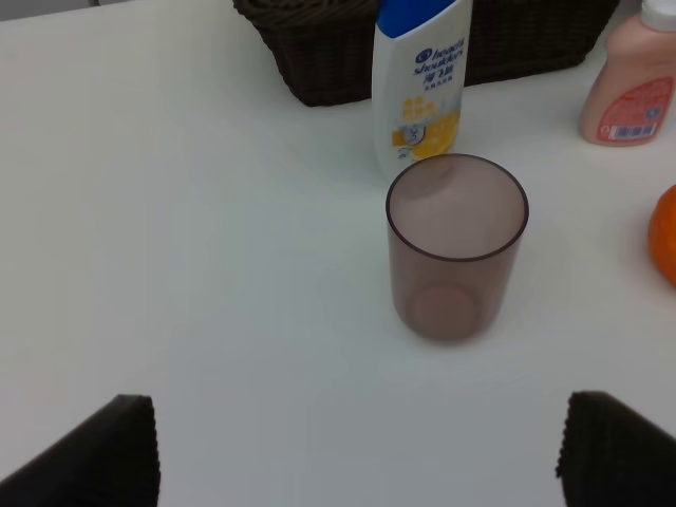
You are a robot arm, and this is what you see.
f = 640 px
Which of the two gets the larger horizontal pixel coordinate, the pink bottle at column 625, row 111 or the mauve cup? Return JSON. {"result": "the pink bottle"}
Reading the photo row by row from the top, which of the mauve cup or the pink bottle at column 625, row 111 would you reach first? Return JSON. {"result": "the pink bottle"}
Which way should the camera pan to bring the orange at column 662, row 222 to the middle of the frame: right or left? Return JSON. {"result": "right"}
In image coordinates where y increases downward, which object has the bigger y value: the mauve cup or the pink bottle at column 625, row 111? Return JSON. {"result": "the mauve cup"}
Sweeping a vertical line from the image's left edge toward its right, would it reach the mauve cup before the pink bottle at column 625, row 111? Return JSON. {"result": "yes"}
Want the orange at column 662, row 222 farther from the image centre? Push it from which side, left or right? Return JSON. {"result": "left"}
